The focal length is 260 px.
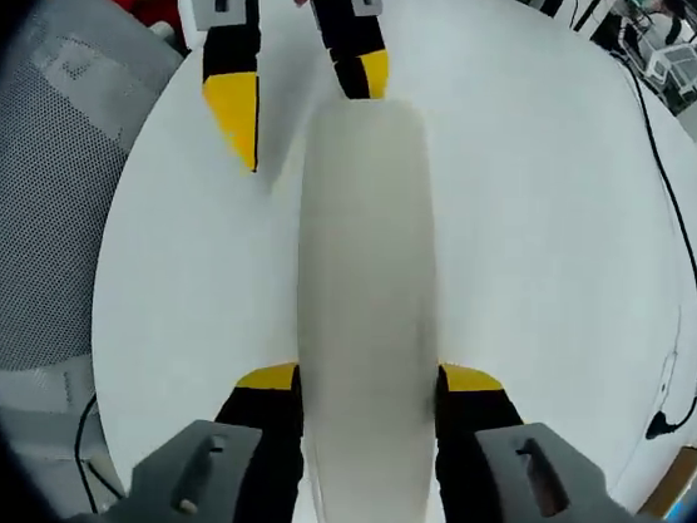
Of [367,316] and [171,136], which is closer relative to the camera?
[367,316]

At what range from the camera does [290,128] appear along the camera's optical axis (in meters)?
0.153

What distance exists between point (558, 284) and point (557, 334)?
0.032 metres

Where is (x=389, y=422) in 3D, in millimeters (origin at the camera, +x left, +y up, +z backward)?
(-16, -68, -97)

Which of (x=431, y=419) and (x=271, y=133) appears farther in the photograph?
(x=271, y=133)

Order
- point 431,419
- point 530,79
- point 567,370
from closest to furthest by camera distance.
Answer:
1. point 431,419
2. point 567,370
3. point 530,79

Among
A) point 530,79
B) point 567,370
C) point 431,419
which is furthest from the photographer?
point 530,79

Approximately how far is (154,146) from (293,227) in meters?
0.155

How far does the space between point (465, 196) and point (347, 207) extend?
75 millimetres

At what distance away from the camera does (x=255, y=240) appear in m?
0.144

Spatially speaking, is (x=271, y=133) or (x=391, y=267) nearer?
(x=391, y=267)

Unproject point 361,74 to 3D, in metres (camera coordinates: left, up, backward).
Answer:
(-0.006, 0.103, -0.120)

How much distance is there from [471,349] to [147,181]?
0.254 metres

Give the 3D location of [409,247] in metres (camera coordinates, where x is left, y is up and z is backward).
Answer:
(-0.026, 0.006, -0.110)

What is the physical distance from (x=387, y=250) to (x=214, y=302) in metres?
0.104

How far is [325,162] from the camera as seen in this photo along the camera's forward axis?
0.382ft

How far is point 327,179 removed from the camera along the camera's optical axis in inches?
4.54

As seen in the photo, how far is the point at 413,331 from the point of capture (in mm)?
104

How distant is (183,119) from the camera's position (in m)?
0.163

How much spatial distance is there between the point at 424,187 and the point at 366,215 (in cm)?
3.0

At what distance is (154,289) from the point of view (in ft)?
0.477

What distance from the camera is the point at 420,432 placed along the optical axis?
95mm

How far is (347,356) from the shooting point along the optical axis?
4.05 inches
